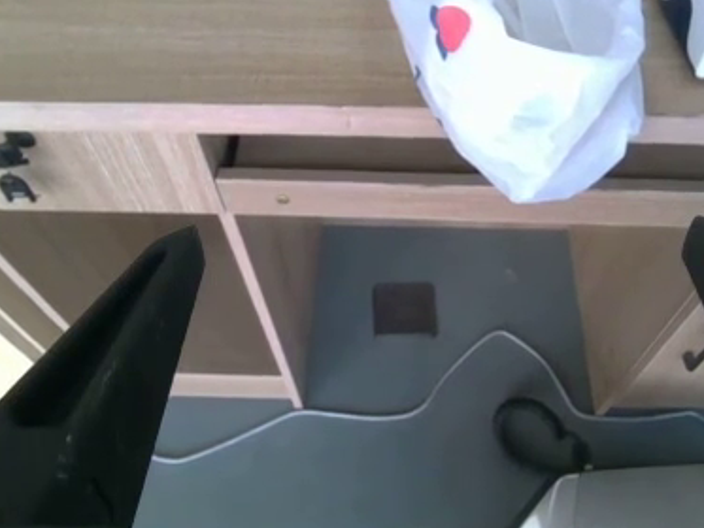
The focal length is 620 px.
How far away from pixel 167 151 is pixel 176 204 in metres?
0.07

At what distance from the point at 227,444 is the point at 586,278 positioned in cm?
67.1

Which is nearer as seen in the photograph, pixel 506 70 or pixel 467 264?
pixel 506 70

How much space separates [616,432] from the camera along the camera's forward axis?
3.246ft

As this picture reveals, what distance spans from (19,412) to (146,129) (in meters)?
0.41

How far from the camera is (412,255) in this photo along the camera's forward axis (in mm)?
1192

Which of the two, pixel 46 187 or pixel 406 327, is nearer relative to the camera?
pixel 46 187

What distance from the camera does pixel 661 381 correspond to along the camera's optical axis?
33.50 inches

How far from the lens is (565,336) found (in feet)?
3.56

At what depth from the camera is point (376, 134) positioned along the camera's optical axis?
0.46 metres

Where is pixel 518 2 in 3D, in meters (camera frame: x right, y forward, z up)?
(0.133, 0.497, 0.209)

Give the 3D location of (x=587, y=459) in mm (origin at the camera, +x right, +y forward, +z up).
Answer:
(374, 973, -312)

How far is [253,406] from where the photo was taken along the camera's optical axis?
1.05 metres

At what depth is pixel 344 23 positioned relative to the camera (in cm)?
49.4

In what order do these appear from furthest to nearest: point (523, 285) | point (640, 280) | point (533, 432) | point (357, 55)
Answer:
point (523, 285)
point (533, 432)
point (640, 280)
point (357, 55)

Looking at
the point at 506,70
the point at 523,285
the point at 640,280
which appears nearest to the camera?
the point at 506,70

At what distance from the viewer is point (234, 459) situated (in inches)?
39.58

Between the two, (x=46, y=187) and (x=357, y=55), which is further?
(x=46, y=187)

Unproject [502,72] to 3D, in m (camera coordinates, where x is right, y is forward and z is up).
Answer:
(0.081, 0.333, 0.102)

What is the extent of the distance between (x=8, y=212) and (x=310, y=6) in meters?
0.42

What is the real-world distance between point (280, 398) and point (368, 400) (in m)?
0.15

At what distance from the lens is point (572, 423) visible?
1.00 meters

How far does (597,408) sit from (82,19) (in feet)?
2.93
